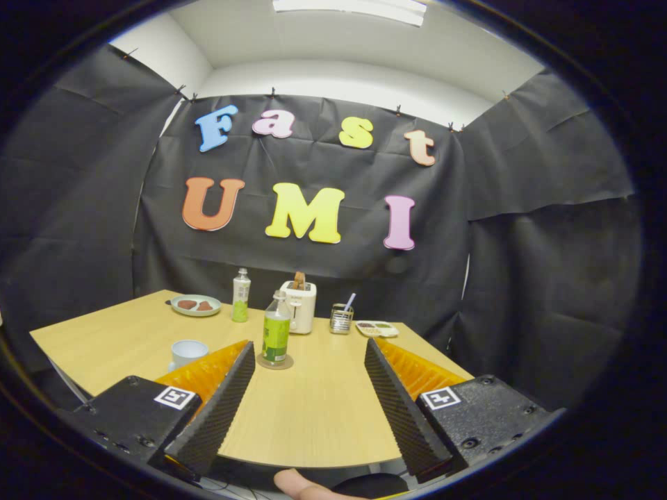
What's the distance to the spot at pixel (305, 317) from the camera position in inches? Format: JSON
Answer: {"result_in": 28}
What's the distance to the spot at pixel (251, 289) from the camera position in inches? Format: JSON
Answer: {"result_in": 37}
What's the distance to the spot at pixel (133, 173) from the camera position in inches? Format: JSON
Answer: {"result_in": 29}
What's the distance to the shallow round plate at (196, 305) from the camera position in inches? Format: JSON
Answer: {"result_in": 28}
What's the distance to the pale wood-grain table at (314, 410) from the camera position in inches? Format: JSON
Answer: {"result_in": 12}
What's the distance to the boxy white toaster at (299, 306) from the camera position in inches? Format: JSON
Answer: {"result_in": 28}
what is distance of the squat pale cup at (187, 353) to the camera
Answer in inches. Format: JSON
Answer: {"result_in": 13}
